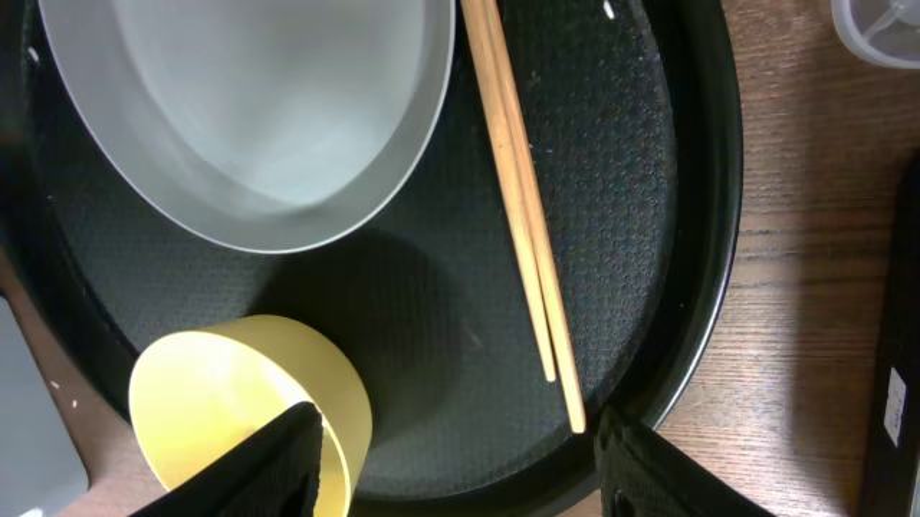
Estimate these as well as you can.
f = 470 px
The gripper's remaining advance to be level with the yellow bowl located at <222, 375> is 131 mm.
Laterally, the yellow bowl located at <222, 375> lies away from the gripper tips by 128 mm to the left.
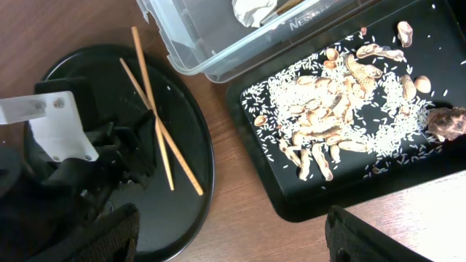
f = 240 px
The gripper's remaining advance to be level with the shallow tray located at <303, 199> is 175 mm.
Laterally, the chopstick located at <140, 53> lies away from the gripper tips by 134 mm to the left.
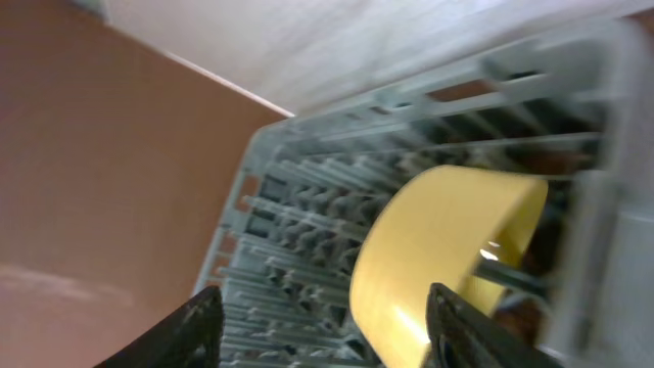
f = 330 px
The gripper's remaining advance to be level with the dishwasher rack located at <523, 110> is 137 mm.
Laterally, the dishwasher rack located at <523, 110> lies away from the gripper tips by 124 mm to the right.
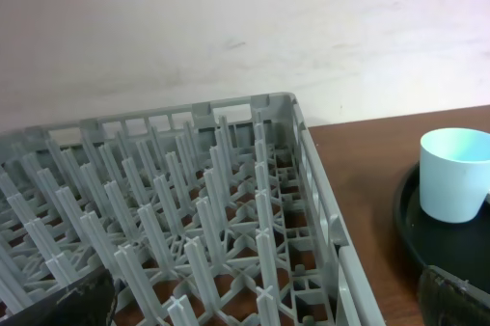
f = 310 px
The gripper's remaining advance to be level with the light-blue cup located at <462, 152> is 248 mm.
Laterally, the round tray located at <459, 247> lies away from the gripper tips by 191 mm to the right.
